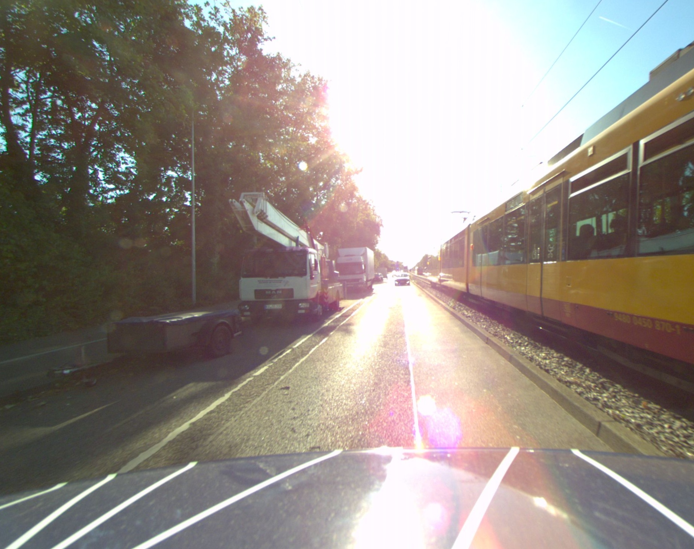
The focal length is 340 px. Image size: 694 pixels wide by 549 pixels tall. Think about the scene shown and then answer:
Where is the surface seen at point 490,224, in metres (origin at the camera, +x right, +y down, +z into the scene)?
(4.39, -1.53, 9.84)

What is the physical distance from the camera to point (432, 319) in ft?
37.1

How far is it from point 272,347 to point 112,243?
11.7 m

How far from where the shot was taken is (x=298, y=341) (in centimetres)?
902

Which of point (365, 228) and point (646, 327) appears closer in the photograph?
point (646, 327)

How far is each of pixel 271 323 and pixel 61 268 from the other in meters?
5.62

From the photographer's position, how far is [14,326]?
886cm

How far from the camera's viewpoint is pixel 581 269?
14.9 ft

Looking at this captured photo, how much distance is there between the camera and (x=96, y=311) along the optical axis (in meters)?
11.2

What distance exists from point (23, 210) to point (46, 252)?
2033 mm

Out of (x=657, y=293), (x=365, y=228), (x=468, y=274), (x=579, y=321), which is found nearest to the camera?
(x=657, y=293)

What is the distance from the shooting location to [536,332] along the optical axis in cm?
749

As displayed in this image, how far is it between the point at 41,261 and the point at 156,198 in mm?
18877

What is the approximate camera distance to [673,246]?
2835 millimetres

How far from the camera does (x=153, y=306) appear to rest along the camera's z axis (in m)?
13.5

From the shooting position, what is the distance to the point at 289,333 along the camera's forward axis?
10133 mm

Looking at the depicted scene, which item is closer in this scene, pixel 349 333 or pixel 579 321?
pixel 579 321

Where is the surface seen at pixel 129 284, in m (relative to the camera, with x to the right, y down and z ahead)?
(-7.49, 0.37, 13.58)

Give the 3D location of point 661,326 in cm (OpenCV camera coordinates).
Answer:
(316, 52, 299)

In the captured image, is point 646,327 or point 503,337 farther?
point 503,337

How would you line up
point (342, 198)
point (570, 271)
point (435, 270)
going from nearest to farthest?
point (570, 271)
point (435, 270)
point (342, 198)

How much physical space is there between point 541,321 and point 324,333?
229 inches

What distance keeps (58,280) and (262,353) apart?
21.2ft
